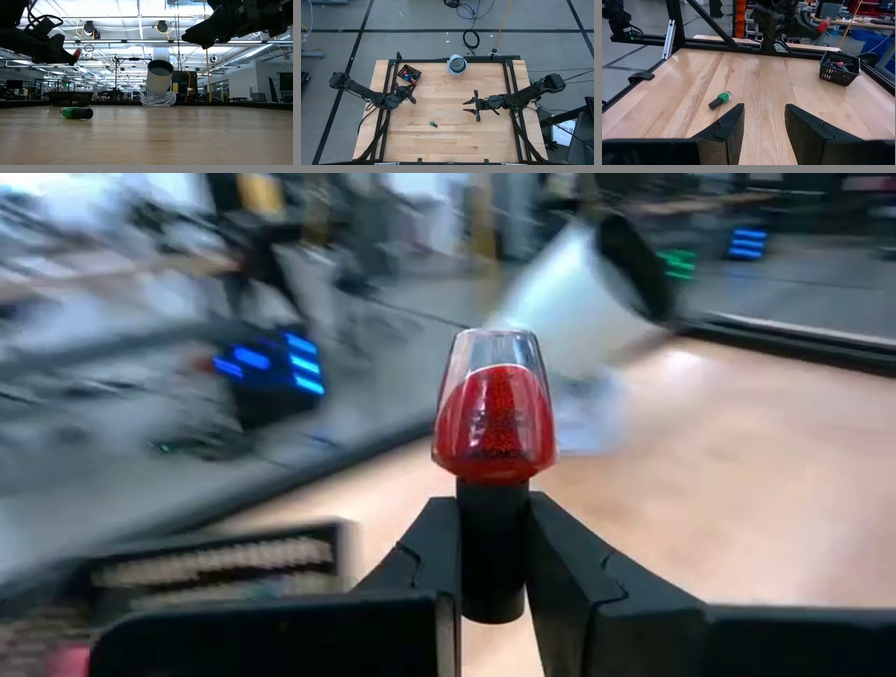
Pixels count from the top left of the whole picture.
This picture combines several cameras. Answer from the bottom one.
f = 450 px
Which of point column 868, row 375 and the red bottle at column 494, row 423 is at the front, depth-wise? Reply in plain English.
It's the red bottle at column 494, row 423.

Which one is more in the foreground, point column 89, row 362 or point column 166, row 598? Reply in plain English.
Closer: point column 166, row 598

What depth would a depth sensor at the camera report for point column 30, row 328? Reply in plain English.
It's roughly 2.10 m from the lens.

More than 2 m between the camera and point column 350, row 220? Write 1 for yes and 0 for no.
1

Need the closer of point column 337, row 256 and point column 156, row 574 to the camera. Reply in plain English.
Point column 156, row 574 sits closer.

